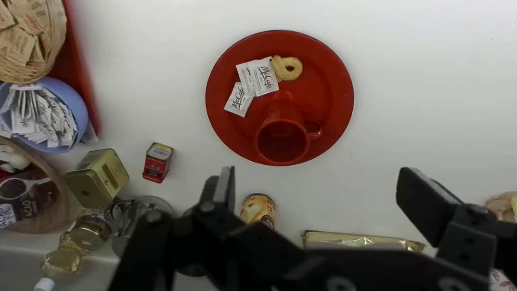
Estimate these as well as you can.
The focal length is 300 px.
[request] The mug at x=282, y=138 is how far from the red plate at x=339, y=97 (centimetres)?
[reply] Around 11.6 cm.
[request] Is the mug's width under 4 cm? Answer yes or no.
[reply] No.
[request] Say the depth of the mug. Use centimetres.
[reply] Around 51.9 cm.
